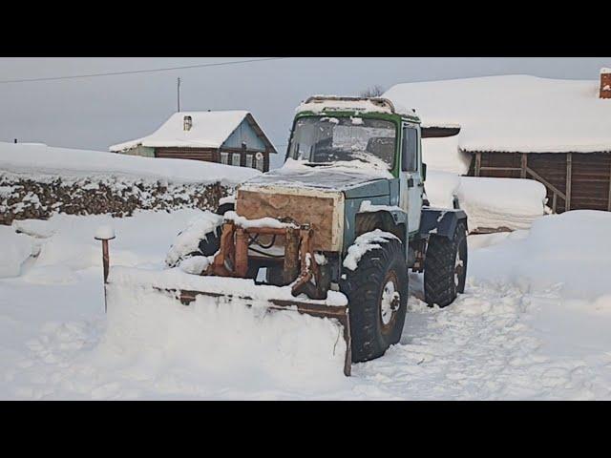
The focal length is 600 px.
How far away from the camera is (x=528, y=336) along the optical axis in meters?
6.28

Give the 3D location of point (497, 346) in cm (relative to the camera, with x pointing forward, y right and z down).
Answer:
(596, 190, 117)

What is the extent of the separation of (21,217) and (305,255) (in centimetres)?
601

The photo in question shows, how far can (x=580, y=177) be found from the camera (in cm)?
1986

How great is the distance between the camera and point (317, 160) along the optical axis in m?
6.54

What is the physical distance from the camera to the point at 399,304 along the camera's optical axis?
5.72m

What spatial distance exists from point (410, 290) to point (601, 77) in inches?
674

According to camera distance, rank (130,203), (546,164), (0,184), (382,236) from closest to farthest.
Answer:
(382,236) < (0,184) < (130,203) < (546,164)

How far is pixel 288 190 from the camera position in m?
5.42

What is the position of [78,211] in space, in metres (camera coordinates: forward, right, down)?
(10.08, -3.79, -0.30)

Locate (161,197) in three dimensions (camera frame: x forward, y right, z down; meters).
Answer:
(11.70, -2.79, -0.62)

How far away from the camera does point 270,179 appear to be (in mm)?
5766

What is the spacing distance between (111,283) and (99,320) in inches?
57.5

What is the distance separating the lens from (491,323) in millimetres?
6906

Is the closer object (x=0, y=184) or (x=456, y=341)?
(x=456, y=341)

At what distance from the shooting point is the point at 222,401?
13.6 ft

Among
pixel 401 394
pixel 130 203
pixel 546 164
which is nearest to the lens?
pixel 401 394

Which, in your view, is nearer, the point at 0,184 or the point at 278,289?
the point at 278,289

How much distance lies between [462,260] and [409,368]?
3.36 m

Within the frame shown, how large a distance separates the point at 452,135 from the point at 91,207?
14077 mm

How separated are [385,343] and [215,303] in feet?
5.37

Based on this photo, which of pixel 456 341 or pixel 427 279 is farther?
pixel 427 279

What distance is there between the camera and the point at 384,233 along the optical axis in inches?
222
